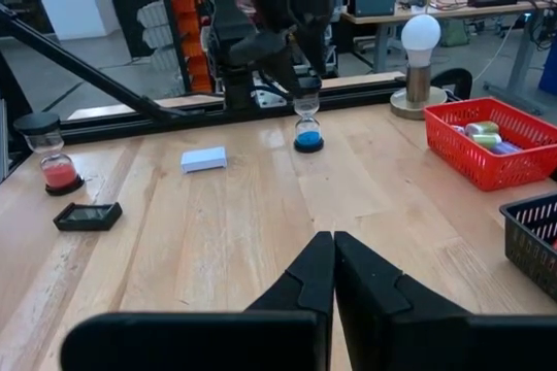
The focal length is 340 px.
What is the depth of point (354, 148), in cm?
50.0
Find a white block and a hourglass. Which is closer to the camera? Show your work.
White block: at (204, 159), depth ≈ 46.8 cm
Hourglass: at (36, 125), depth ≈ 38.9 cm
Depths: 38.9 < 46.8
Closer to the camera: hourglass
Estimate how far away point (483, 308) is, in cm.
26.8
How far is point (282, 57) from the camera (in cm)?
40.0
